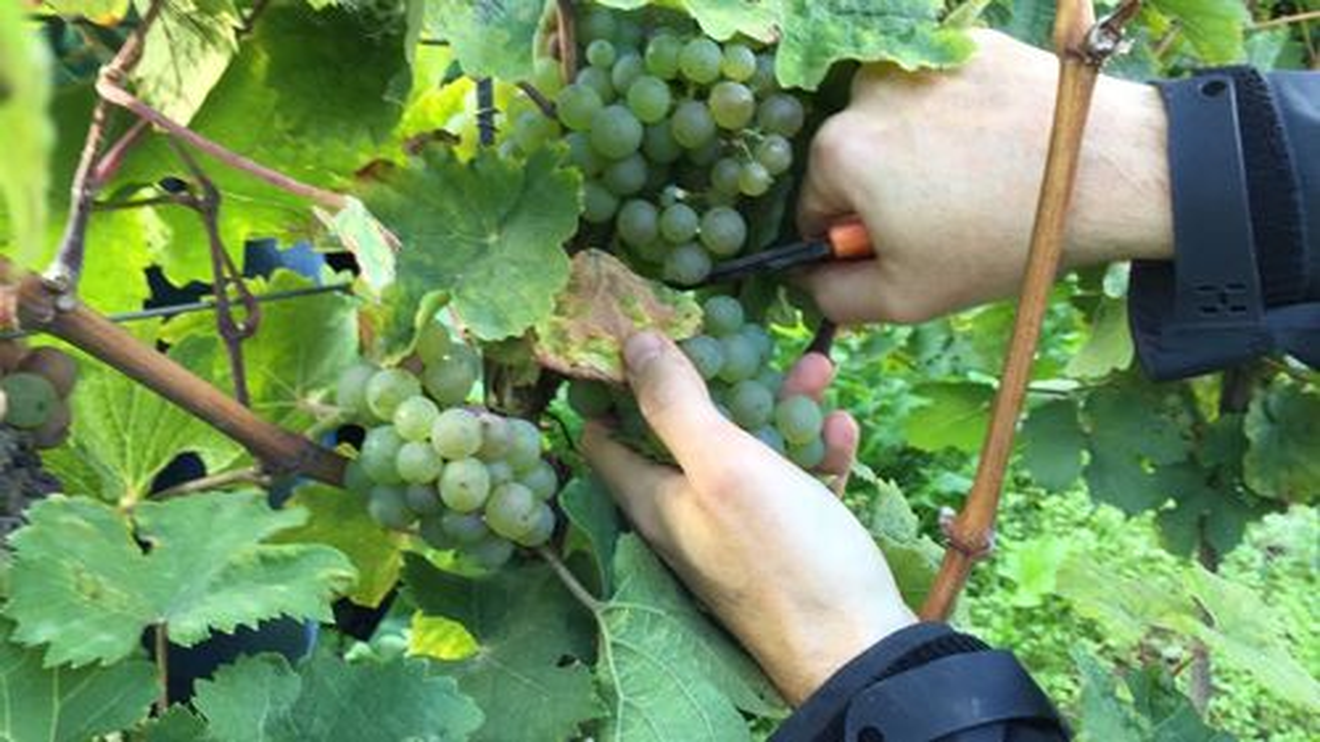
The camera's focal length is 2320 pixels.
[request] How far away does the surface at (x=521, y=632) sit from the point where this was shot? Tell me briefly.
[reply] I'd estimate 928mm.
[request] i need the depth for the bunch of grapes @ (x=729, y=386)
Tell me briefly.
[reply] It's roughly 942mm from the lens.
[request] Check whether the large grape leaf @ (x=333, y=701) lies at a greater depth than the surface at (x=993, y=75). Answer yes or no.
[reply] No
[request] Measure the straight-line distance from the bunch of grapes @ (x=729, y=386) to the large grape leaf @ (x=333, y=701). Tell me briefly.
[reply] Somewhere around 214mm.
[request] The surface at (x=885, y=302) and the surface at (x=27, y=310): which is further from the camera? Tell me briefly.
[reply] That's the surface at (x=885, y=302).
